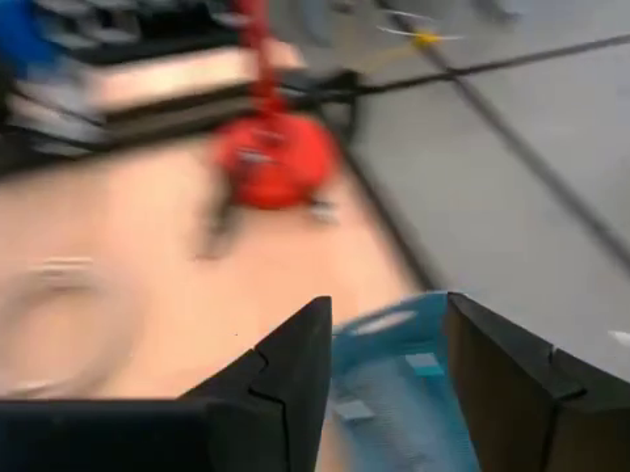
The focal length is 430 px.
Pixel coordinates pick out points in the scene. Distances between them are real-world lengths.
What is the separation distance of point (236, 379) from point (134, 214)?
1.546ft

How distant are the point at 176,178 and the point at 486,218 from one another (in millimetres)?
1331

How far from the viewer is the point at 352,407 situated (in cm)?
36.0

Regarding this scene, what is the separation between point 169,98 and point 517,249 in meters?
1.31

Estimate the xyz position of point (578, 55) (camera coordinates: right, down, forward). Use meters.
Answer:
(1.487, -1.021, 2.285)

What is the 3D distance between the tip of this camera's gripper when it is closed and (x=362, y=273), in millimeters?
340

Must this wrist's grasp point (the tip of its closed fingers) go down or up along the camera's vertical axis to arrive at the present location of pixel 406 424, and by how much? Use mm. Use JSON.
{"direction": "down", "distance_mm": 137}

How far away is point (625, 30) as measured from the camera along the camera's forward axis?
244.5 cm

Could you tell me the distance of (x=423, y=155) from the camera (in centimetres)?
179.2

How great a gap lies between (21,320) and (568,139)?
2101 mm

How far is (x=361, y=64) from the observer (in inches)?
86.77

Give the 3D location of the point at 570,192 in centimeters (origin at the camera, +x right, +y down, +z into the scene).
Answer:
(104.3, -18.0, 165.6)

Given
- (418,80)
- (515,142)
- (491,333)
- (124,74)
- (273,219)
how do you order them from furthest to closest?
(418,80), (515,142), (124,74), (273,219), (491,333)

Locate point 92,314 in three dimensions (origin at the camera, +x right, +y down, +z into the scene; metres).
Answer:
(-0.212, 0.075, 0.419)

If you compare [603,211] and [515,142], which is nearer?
[603,211]

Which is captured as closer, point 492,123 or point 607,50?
point 492,123

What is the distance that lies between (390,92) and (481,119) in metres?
0.46

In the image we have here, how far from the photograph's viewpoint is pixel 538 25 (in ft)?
8.17

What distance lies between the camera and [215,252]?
1.517 ft

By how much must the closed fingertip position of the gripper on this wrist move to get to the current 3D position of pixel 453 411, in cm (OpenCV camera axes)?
(10.2, 13.3, 25.0)

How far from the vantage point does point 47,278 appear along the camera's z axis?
1.448ft

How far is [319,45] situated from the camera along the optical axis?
2298mm

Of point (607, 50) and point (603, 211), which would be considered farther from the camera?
point (607, 50)

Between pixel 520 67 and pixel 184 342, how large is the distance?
7.933 ft

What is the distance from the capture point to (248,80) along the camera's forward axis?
616 millimetres

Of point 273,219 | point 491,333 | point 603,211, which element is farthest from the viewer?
point 603,211

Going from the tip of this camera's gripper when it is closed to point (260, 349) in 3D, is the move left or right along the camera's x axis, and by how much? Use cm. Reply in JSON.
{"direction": "left", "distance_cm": 2.8}
